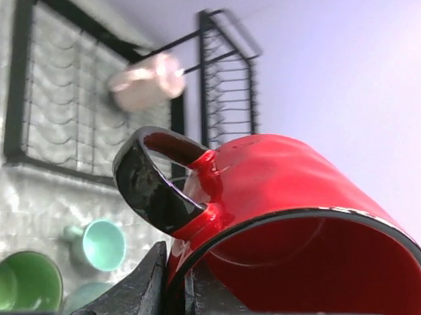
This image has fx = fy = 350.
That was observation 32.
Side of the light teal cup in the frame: left.
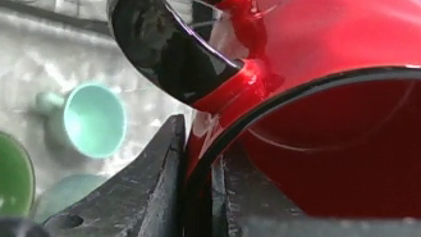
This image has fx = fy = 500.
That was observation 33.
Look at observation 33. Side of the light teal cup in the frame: left.
